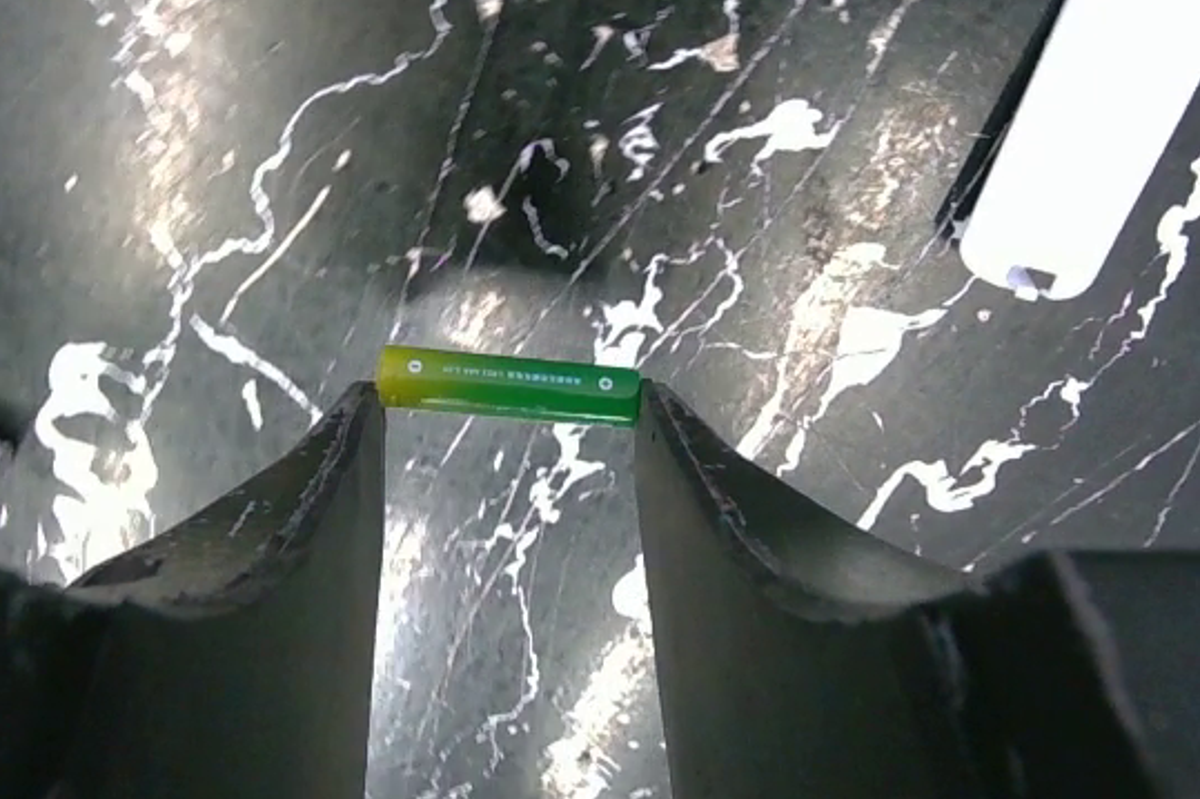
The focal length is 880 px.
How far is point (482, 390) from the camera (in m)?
0.14
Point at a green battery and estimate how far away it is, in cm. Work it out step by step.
Pixel: (475, 383)
Opposite edges: (376, 374), (638, 399)
Size in pixels = sqrt((638 - 376)^2 + (399 - 374)^2) = 263 px
True size: about 4.2 cm
Distance from the camera = focal length * true size / size in pixels = 880 * 4.2 / 263 = 14.1 cm
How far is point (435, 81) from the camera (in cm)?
15.0
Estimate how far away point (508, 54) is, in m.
0.15
